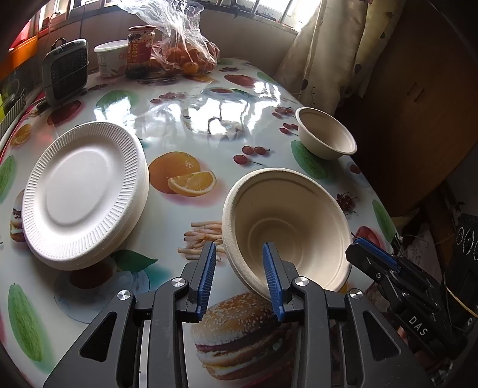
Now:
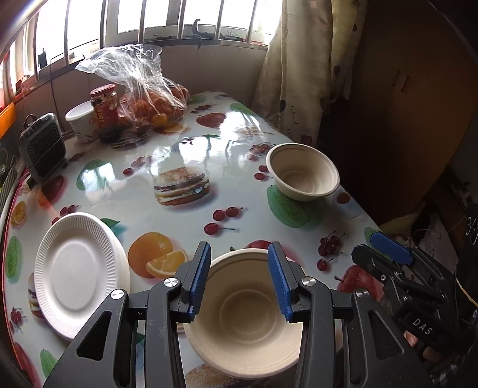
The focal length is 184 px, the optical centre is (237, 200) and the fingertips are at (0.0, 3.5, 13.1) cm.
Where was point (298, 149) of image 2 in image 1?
[321, 117]
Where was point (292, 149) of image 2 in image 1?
[316, 114]
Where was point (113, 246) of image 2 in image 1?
[139, 153]
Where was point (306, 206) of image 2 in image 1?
[325, 164]
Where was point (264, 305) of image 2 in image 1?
[291, 237]
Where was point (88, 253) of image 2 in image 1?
[103, 160]
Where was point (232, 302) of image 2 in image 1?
[259, 229]
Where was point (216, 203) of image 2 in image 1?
[245, 141]
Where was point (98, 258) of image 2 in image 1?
[115, 165]
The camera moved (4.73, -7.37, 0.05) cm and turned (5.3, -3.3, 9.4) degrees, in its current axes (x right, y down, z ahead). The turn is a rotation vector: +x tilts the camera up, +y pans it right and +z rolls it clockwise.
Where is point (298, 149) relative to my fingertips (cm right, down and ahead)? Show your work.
Match in image 1: (321, 117)
Lens distortion: too large to triangulate
Depth by eye ≈ 33.2 cm
Right of the camera ≈ 11.7 cm
Down from the camera ≈ -9.7 cm
Offset = (right, down, depth) - fingertips = (11.7, -9.7, 33.2) - (0.0, 3.5, 13.1) = (11.7, -13.2, 20.1) cm
Between the fingers? no
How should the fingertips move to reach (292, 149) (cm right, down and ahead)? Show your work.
Match in image 1: (316, 114)
Lens distortion: too large to triangulate
Depth by eye ≈ 33.0 cm
Right of the camera ≈ 10.4 cm
Down from the camera ≈ -9.8 cm
Offset = (right, down, depth) - fingertips = (10.4, -9.8, 33.0) - (0.0, 3.5, 13.1) = (10.4, -13.3, 19.9) cm
Between the fingers? no
